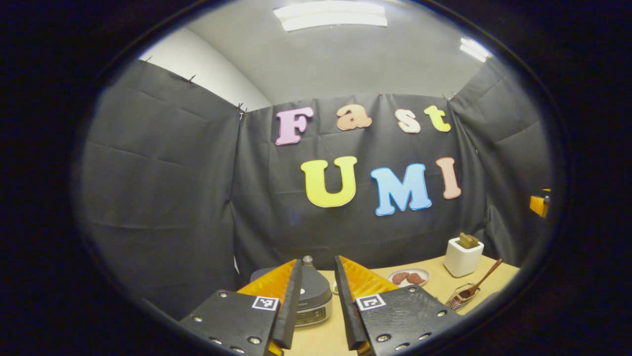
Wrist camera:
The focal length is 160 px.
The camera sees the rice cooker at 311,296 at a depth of 27 centimetres.
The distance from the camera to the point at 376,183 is 92 centimetres.
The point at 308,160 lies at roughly 103 centimetres from the camera.
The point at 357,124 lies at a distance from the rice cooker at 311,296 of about 111 centimetres.
